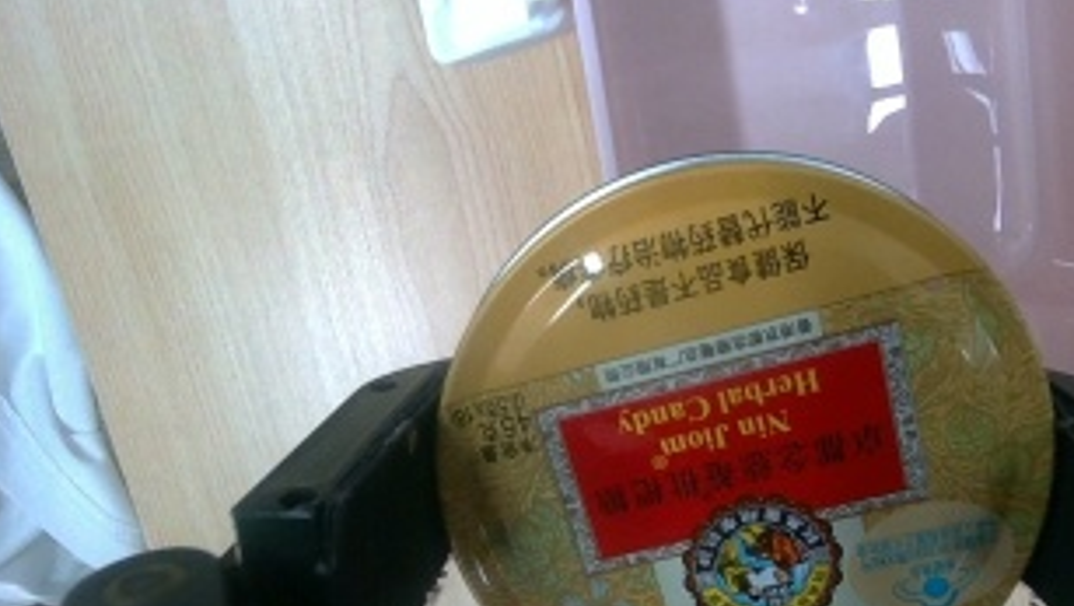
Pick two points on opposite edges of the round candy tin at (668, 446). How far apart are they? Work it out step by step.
Physical size ≈ 6.7 cm
Edge pixels: (442, 446), (1051, 446)
Size in pixels = 1051 − 442 = 609 px
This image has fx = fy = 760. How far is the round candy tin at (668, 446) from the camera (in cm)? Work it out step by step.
Depth = focal length × physical size / size in pixels = 760 × 6.7 / 609 = 8.4 cm
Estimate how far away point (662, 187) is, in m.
0.07
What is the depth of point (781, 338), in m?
0.08
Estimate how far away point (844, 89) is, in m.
0.25
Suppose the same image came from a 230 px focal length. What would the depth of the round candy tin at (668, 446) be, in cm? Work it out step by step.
Depth = focal length × physical size / size in pixels = 230 × 6.7 / 609 = 2.5 cm
